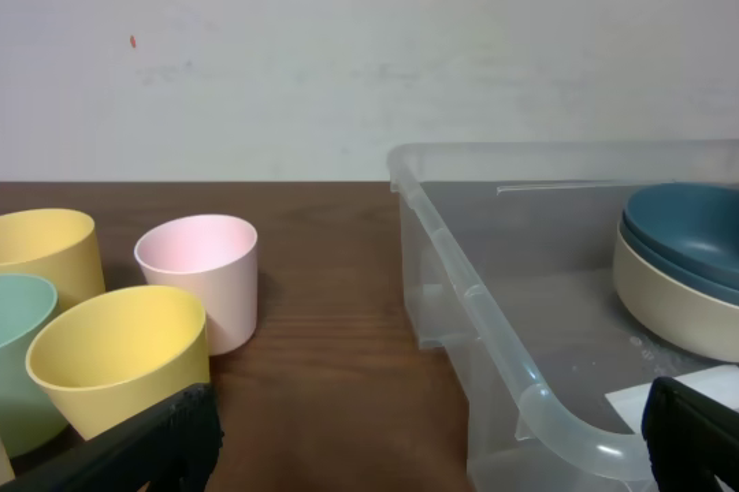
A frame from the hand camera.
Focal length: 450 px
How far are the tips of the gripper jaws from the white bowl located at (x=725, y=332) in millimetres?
308
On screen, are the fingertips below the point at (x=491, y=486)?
no
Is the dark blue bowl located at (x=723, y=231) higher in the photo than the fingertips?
yes
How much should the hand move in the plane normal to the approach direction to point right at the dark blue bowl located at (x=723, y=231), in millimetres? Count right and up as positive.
[271, -91]
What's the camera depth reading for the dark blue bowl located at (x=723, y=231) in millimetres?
399
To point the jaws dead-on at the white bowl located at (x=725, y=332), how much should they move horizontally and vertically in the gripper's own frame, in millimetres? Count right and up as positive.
[216, -120]
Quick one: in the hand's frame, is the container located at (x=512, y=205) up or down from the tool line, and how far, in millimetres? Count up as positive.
-63
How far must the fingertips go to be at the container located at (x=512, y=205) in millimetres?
302
